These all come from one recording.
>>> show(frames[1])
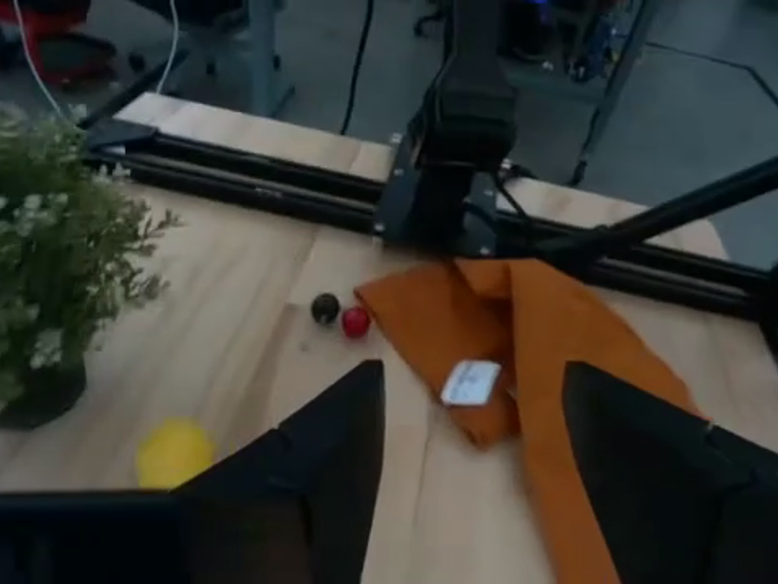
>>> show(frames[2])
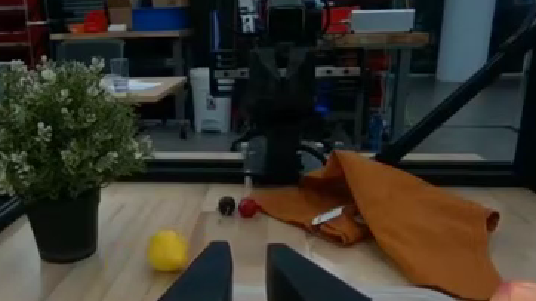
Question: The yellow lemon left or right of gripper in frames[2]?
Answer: left

